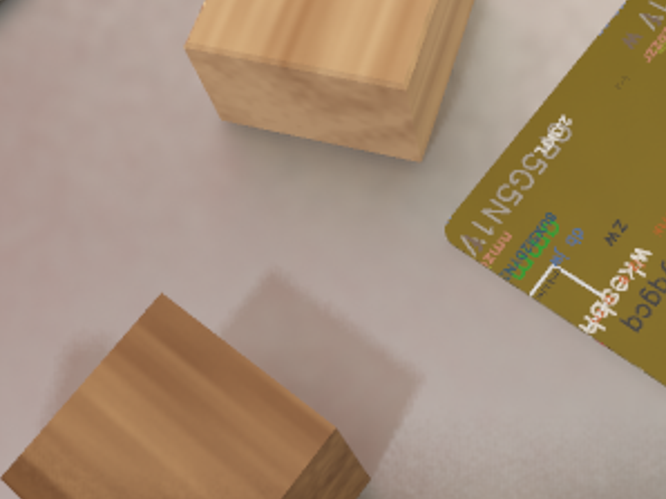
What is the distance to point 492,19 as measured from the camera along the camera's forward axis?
0.197m

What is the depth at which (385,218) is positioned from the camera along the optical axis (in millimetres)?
185

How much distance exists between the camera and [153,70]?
0.677 ft

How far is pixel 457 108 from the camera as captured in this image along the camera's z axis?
191 millimetres

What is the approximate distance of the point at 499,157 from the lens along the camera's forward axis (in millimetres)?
184

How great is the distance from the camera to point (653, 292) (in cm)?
17.0

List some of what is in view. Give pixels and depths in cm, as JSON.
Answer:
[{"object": "block", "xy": [340, 10], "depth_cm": 17.3}, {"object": "cube", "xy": [188, 479], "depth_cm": 13.8}]

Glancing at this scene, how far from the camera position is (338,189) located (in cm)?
18.8
